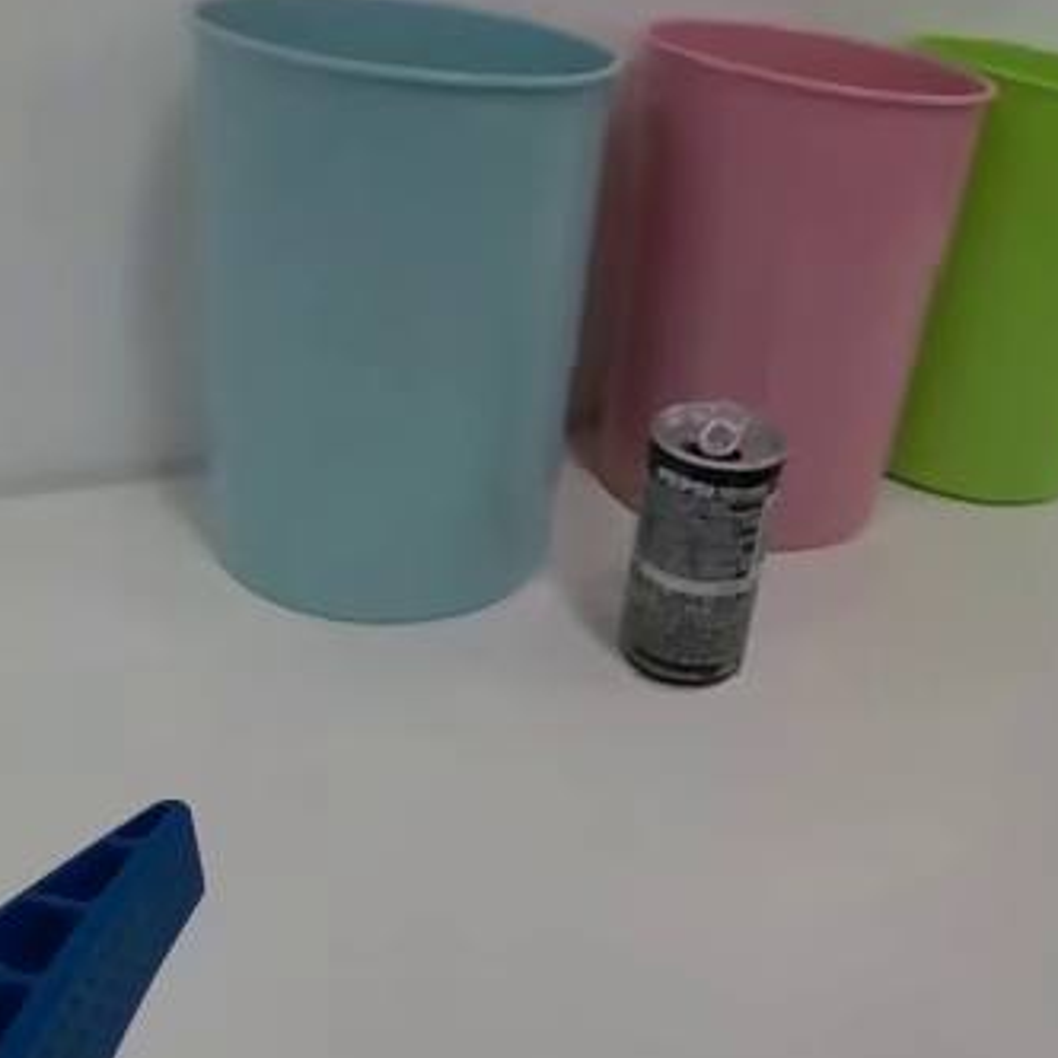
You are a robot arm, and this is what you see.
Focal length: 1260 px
The can at (x=702, y=540) — real length (m)? Return JSON.
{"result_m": 0.113}
is the can at (x=702, y=540) over 0.08 m wide
Return JSON.
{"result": false}
